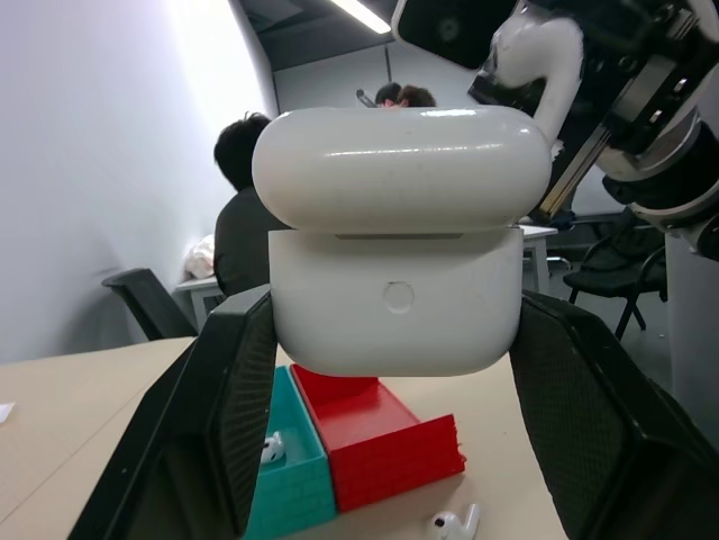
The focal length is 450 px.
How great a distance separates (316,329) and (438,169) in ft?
0.123

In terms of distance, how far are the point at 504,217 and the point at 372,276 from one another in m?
0.026

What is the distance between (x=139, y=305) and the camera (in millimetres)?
963

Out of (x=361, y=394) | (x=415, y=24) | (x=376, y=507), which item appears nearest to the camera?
(x=415, y=24)

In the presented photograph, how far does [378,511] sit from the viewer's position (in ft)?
0.774

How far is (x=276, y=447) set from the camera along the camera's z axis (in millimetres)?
293

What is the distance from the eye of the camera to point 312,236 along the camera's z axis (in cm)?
8.4

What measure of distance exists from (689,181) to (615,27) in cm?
13.7

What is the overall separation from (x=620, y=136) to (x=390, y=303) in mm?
107

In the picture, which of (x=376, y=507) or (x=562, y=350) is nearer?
(x=562, y=350)

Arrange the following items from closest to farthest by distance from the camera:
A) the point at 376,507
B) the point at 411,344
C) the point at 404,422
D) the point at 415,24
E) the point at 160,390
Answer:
the point at 160,390 → the point at 411,344 → the point at 415,24 → the point at 376,507 → the point at 404,422

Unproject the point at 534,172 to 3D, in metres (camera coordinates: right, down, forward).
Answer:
(0.029, -0.017, 0.073)

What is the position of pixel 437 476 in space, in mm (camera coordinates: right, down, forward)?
(46, 115, 248)

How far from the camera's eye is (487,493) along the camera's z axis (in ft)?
0.796

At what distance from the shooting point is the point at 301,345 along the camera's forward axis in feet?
0.286

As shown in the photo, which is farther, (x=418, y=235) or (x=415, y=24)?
(x=415, y=24)

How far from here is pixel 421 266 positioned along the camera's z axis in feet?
0.269

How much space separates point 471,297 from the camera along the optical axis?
8.3cm

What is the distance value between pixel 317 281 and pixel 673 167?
22.0 centimetres

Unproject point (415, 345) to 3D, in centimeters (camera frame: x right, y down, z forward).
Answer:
(1.1, 1.4, 8.4)

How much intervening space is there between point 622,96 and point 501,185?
94mm

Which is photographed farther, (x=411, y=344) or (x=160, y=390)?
(x=411, y=344)

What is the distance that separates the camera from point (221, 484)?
0.062 meters
